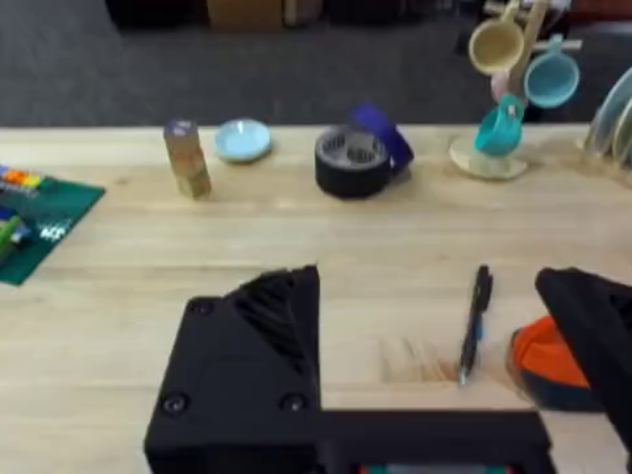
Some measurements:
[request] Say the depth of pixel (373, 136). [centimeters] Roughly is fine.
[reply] 60
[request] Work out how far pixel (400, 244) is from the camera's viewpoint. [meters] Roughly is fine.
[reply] 0.53
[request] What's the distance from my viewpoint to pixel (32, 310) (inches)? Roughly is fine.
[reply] 19
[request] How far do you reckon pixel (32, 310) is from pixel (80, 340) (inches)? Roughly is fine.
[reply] 3
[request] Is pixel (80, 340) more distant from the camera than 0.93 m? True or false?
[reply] false
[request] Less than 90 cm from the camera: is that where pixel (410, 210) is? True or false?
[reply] true
